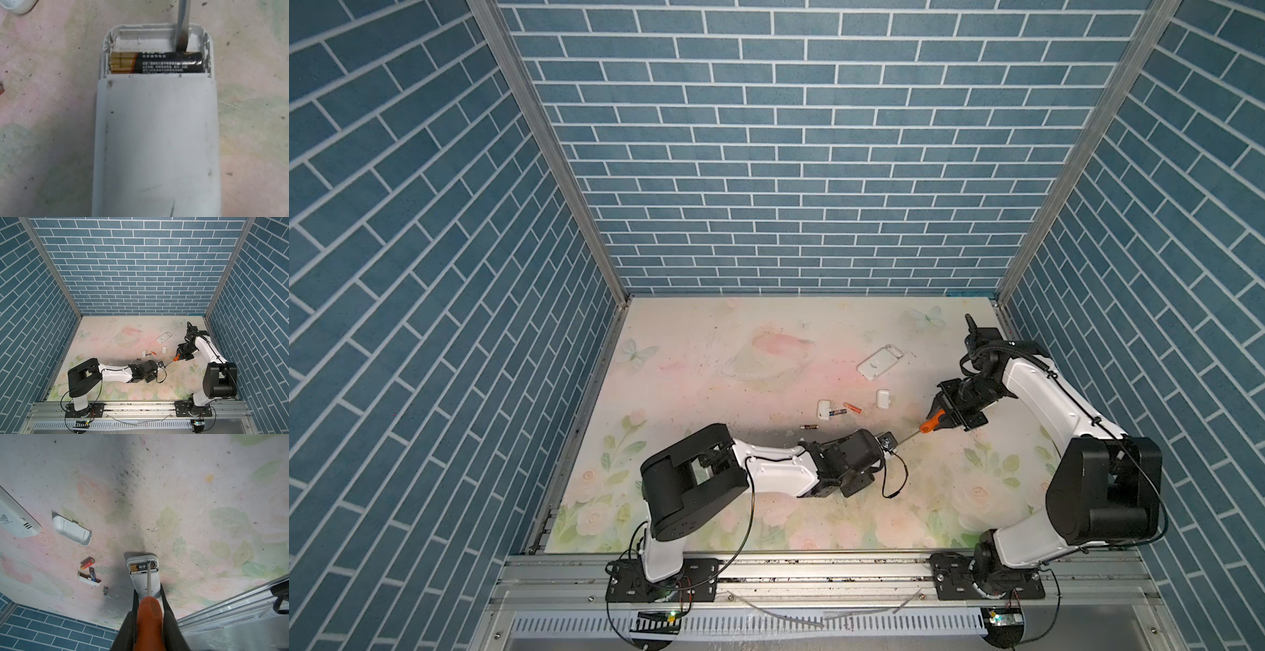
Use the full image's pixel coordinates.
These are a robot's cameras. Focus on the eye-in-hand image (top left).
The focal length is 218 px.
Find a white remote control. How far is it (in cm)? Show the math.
Pixel: (155, 159)
Edge pixels: (94, 159), (219, 160)
Size in the image = √((219 − 94)² + (160 − 159)²) = 125 px
Real size ≈ 5.1 cm
Distance = focal length × real size / size in the image = 218 × 5.1 / 125 = 8.9 cm
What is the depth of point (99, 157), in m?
0.091
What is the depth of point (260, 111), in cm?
10.4
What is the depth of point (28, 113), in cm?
13.4
